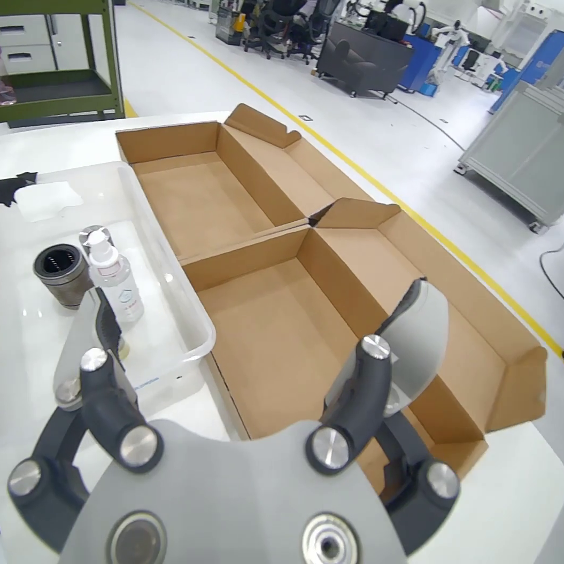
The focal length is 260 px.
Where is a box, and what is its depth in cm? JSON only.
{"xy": [289, 302], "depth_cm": 37.4}
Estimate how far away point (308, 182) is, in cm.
54.6
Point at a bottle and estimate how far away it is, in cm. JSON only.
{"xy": [111, 270], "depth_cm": 24.4}
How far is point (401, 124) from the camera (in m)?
2.617
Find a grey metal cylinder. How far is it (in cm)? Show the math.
Position in the image: (73, 270)
Opposite edges: (48, 289), (83, 259)
Apparent size = sqrt((83 - 48)**2 + (289 - 259)**2) = 46 px
Physical size ~ 4.9 cm
Depth = focal length * physical size / apparent size = 260 * 4.9 / 46 = 27.7 cm
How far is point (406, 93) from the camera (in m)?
3.476
